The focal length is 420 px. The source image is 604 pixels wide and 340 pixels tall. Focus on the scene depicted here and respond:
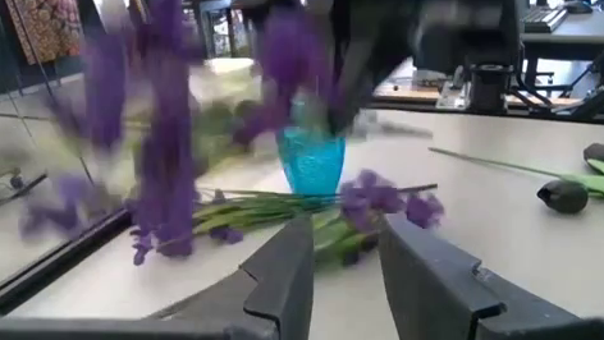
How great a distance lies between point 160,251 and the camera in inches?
16.41

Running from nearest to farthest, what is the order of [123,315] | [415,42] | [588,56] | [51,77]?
[415,42], [123,315], [588,56], [51,77]

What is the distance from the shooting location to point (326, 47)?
0.26 metres

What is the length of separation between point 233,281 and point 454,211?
0.42m

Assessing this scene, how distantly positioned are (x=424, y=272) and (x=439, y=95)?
0.75 metres

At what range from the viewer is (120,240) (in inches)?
17.70

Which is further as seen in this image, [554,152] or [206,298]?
[554,152]

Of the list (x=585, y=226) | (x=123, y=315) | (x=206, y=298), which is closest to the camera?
(x=206, y=298)

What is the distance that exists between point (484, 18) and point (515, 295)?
0.21 m

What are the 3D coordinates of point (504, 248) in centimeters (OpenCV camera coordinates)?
(19.0, 7.4, 38.5)

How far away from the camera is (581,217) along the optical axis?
1.377 feet

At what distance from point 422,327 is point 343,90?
7.79 inches

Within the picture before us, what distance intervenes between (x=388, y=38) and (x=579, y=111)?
1.883 ft

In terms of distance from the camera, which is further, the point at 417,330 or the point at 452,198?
the point at 452,198

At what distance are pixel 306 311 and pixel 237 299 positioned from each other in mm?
31

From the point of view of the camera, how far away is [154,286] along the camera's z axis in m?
0.38

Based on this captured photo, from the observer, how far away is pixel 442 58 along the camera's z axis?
0.867ft

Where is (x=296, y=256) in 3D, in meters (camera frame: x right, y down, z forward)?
(-0.001, 0.016, 0.078)

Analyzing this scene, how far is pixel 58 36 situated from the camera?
4.86m

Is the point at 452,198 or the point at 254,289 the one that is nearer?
the point at 254,289

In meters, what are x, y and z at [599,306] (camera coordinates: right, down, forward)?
(0.229, 0.105, 0.313)

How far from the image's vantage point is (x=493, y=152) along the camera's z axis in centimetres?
57.2

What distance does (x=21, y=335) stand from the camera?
0.04 meters
